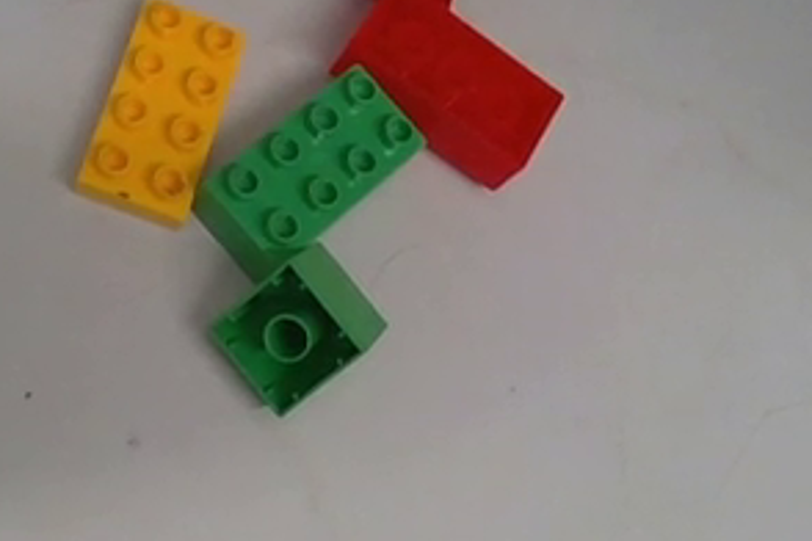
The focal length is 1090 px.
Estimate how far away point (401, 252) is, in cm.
32.7
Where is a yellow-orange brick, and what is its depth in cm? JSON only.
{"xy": [158, 100], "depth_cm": 30.6}
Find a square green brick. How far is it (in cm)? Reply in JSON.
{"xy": [296, 329], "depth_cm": 29.5}
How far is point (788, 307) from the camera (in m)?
0.364
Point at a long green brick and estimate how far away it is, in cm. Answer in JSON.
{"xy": [316, 175], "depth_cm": 30.4}
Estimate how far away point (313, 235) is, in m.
0.300
